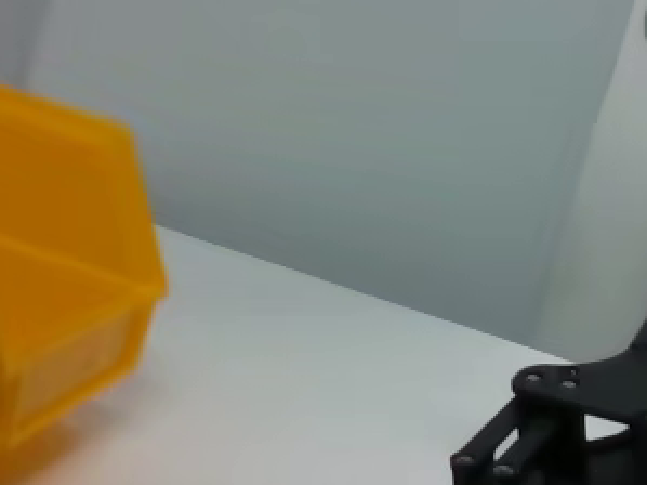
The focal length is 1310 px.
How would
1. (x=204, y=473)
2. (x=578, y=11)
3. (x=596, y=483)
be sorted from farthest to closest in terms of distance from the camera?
(x=578, y=11) → (x=204, y=473) → (x=596, y=483)

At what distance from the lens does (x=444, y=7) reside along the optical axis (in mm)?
913

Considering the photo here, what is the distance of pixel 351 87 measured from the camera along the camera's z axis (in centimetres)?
92.8

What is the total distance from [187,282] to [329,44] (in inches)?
9.11

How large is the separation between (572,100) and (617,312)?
1737 mm

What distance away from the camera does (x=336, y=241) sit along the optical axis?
95.5cm

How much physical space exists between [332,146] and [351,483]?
409mm

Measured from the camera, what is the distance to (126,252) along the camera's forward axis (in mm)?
544

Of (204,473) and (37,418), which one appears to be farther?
(204,473)

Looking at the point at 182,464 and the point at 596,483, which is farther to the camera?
the point at 182,464

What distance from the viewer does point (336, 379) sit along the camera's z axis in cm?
68.7

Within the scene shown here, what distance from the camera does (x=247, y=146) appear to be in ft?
3.084

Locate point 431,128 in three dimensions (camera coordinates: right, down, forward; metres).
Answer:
(0.077, -0.081, 0.934)

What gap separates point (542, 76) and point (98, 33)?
31.4 cm

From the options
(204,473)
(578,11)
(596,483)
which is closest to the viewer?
(596,483)

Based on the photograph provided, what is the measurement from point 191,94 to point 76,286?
1.335 feet

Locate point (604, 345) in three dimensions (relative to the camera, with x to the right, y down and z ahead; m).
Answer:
(0.552, 0.201, 2.621)

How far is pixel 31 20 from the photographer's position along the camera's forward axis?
90.7cm

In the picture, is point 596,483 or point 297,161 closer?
point 596,483

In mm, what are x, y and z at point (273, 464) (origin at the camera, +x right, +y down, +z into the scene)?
(-21, 94, 565)

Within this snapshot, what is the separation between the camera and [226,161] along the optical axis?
943 mm

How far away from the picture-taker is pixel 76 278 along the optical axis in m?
0.545

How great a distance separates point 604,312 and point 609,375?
88.44 inches
